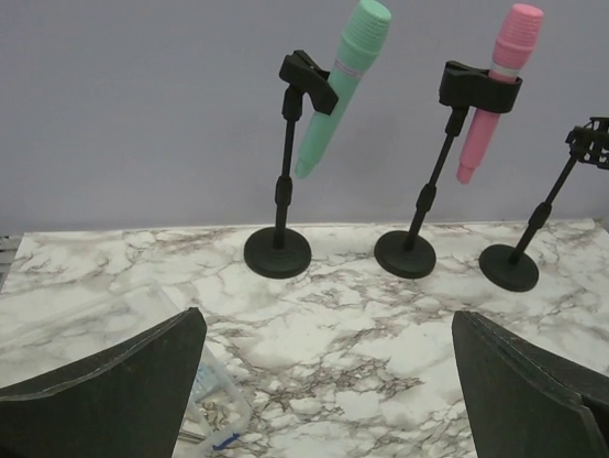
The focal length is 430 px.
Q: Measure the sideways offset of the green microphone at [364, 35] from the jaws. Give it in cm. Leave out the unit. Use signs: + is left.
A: -2.2
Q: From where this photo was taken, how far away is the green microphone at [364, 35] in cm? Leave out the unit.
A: 43.2
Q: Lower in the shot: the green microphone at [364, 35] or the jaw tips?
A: the jaw tips
